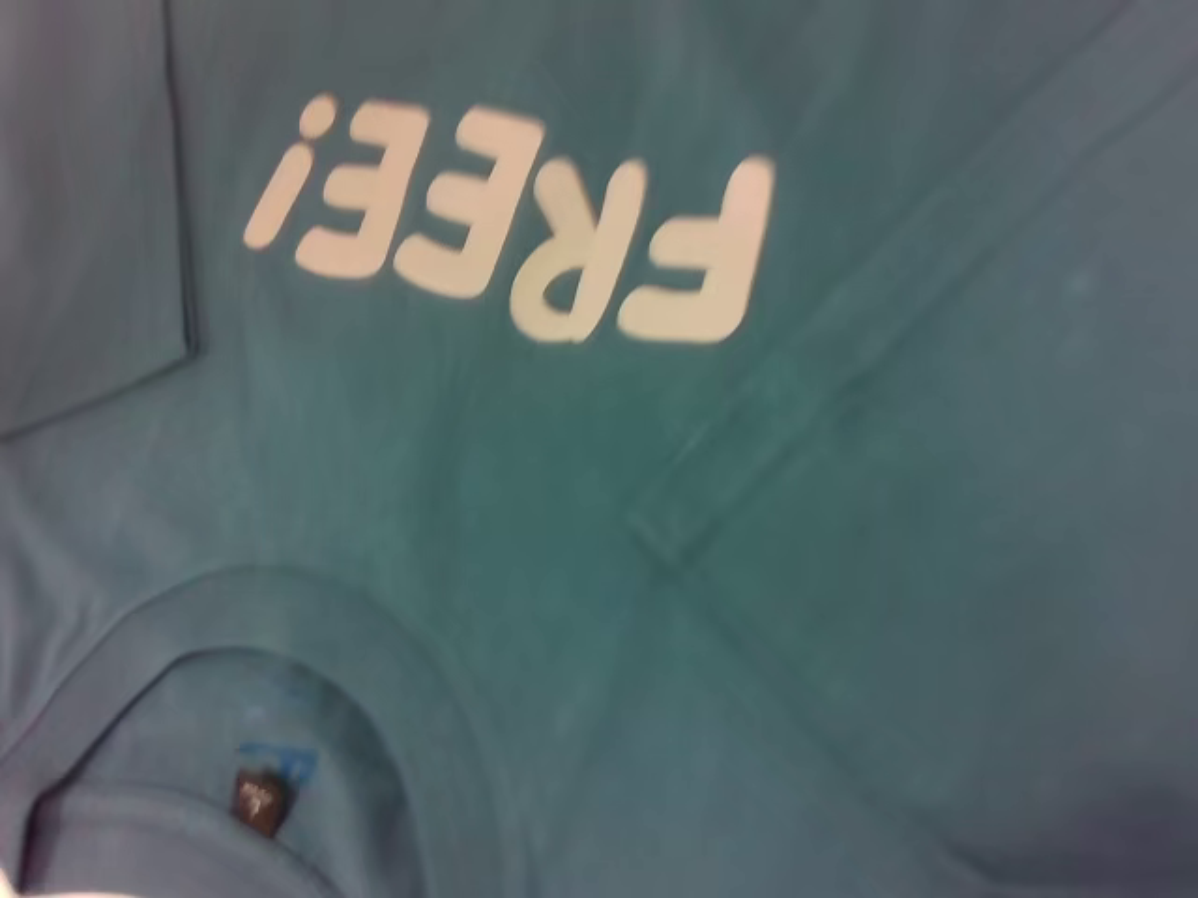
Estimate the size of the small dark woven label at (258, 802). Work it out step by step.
Actual size ≈ 1.7 cm
Endpoints: (247, 825), (274, 770)
Apparent size = sqrt((274 - 247)^2 + (825 - 770)^2) = 61 px
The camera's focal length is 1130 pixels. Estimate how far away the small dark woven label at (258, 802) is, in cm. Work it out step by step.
Depth = focal length * actual size / apparent size = 1130 * 1.7 / 61 = 31.5 cm
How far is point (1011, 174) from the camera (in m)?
0.265
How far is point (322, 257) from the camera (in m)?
0.355
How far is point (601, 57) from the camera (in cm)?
32.5
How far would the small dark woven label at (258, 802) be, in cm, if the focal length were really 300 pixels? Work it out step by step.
Depth = focal length * actual size / apparent size = 300 * 1.7 / 61 = 8.4 cm
